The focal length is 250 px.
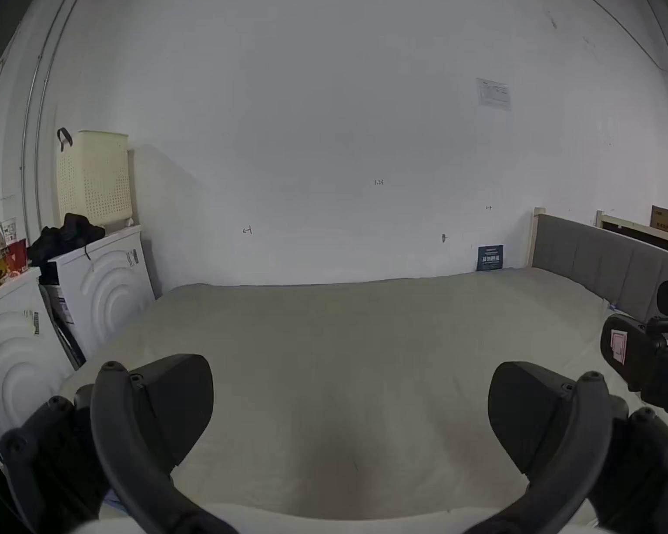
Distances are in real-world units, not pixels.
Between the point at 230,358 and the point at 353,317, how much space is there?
43.0cm

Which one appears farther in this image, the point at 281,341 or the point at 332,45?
the point at 332,45

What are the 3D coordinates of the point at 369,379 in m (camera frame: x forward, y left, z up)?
(0.565, -0.082, -0.279)

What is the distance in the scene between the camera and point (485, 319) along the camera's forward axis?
0.737 meters

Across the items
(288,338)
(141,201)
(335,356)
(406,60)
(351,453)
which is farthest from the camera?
(141,201)

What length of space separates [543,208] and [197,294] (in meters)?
1.888

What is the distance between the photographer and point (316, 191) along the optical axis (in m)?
1.091

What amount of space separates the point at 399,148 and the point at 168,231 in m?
1.261

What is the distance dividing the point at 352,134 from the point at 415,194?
0.408 metres

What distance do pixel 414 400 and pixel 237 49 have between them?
1563 millimetres

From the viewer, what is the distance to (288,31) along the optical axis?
32.03 inches

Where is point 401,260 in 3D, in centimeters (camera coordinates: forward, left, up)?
(119.5, -33.4, 3.1)

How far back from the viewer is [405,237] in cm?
115.8

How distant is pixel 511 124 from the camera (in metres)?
0.941

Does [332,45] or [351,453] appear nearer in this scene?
[351,453]

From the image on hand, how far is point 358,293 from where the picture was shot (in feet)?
3.412

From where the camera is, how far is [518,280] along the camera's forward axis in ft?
3.158

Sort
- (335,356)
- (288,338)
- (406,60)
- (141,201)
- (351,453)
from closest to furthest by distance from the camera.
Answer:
(351,453), (335,356), (288,338), (406,60), (141,201)

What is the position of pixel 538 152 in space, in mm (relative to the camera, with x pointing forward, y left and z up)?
(981, -1170, 637)

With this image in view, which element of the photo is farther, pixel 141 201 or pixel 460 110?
pixel 141 201

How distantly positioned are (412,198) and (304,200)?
1.678 ft

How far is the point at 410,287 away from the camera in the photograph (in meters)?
1.064

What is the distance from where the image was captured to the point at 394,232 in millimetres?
1150
